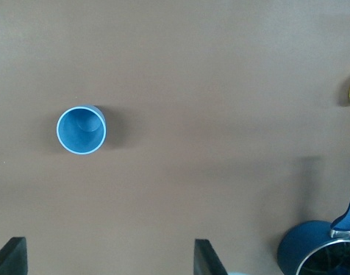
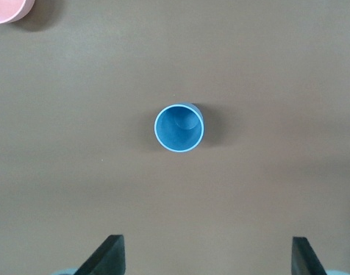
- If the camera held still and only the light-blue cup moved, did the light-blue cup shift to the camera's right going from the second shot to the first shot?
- no
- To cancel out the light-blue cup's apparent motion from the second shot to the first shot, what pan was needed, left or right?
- left
